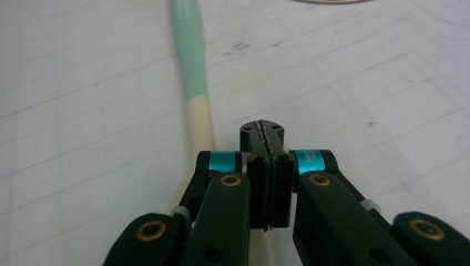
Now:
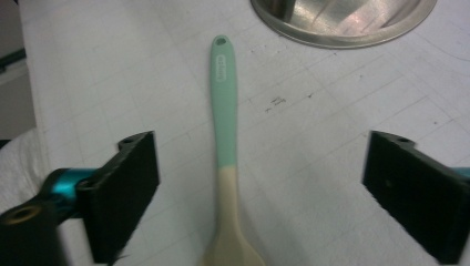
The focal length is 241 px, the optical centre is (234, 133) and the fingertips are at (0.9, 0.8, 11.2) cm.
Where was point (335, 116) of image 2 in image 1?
[299, 66]
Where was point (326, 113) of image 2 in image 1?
[290, 62]
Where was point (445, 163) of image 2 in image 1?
[413, 122]
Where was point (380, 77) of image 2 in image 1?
[357, 32]
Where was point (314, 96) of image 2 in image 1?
[280, 46]
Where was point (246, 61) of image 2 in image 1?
[215, 7]
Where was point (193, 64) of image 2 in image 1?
[157, 7]
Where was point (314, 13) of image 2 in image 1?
out of view
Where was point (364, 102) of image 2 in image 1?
[334, 55]
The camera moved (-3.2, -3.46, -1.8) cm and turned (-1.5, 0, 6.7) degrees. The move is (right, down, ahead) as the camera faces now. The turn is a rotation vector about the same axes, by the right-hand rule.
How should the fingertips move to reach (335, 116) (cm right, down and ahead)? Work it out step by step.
In image 1: (299, 66)
Lens distortion: small
With the camera's turn undone = (299, 66) rotated by (1.5, 0, -6.7) degrees = (291, 52)
Disparity in y = 52 − 116 = -64 px
Pixels from centre = 52 − 133 = -81 px
Depth = (focal length × move down − pixels from centre × move ahead) / disparity = (241 × (-3.46) − (-81) × (-1.8)) / (-64) = (-833.86 − 145.8) / (-64) = -979.66 / (-64) = 15.3 cm
Right of the camera = (x − centre x) × depth / focal length = (335 − 234) × 15.3 / 241 = 6.4 cm
Down from the camera = (y − centre y) × depth / focal length = (116 − 133) × 15.3 / 241 = -1.1 cm
Offset = (right, down, depth) − fingertips = (6.4, -1.1, 15.3) − (0.9, 0.8, 11.2) = (5.5, -1.9, 4.1) cm
If I closed now, would that point be between the fingertips? no
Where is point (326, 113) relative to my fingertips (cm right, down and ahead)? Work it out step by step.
In image 1: (290, 62)
Lens distortion: small
With the camera's turn undone = (290, 62) rotated by (1.5, 0, -6.7) degrees = (281, 49)
Disparity in y = 49 − 113 = -64 px
Pixels from centre = 49 − 133 = -84 px
Depth = (focal length × move down − pixels from centre × move ahead) / disparity = (241 × (-3.46) − (-84) × (-1.8)) / (-64) = (-833.86 − 151.2) / (-64) = -985.06 / (-64) = 15.4 cm
Right of the camera = (x − centre x) × depth / focal length = (326 − 234) × 15.4 / 241 = 5.9 cm
Down from the camera = (y − centre y) × depth / focal length = (113 − 133) × 15.4 / 241 = -1.3 cm
Offset = (right, down, depth) − fingertips = (5.9, -1.3, 15.4) − (0.9, 0.8, 11.2) = (5.0, -2.1, 4.2) cm
If I closed now, would that point be between the fingertips? no
